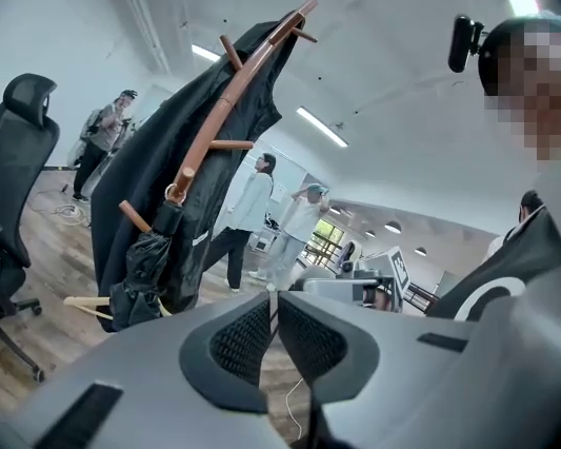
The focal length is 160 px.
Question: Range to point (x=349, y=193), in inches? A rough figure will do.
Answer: 170 in

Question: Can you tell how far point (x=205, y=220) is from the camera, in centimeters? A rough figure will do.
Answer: 35 cm

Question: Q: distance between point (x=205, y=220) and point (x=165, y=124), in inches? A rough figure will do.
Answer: 9 in

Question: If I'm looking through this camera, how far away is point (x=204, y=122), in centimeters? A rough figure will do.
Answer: 25 cm

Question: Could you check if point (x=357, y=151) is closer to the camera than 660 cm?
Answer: yep

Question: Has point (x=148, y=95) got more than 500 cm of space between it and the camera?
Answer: nope

